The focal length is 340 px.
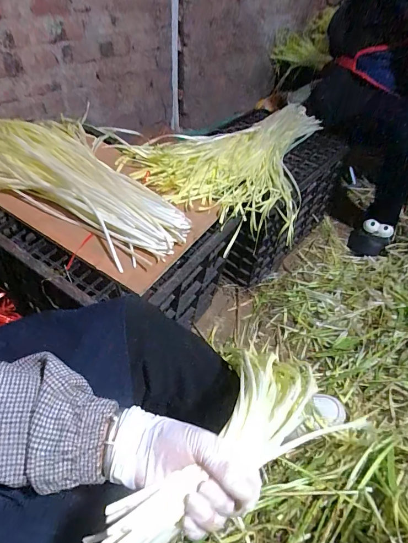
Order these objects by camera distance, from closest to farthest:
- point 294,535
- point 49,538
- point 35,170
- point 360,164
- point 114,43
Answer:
point 49,538
point 294,535
point 35,170
point 114,43
point 360,164

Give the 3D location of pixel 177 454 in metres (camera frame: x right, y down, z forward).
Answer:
(-0.023, 0.160, 0.302)

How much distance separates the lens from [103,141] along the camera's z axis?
2.720 ft

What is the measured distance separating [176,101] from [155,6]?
0.351 metres

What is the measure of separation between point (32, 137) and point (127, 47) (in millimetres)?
621

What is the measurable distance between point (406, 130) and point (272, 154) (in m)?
0.584

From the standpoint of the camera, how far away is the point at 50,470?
297mm

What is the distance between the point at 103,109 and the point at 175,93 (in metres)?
0.327

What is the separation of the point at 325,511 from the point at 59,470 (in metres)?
0.464

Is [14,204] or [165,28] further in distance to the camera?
[165,28]

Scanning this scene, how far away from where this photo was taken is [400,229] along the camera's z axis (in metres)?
1.077

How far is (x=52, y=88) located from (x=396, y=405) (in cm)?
123.1

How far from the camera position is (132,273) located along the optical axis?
22.81 inches

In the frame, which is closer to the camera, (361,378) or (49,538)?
(49,538)

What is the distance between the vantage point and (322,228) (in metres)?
1.190

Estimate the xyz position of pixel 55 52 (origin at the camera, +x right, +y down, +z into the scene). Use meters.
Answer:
(-0.419, -0.619, 0.972)

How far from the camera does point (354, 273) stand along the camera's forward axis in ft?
3.276

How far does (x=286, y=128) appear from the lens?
1.033 m

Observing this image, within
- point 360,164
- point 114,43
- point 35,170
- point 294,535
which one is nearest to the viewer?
point 294,535

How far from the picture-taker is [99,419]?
0.317 meters

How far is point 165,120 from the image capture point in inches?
54.84

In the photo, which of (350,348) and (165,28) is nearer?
(350,348)

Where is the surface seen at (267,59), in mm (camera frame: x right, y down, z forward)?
(336, -1122, 1818)
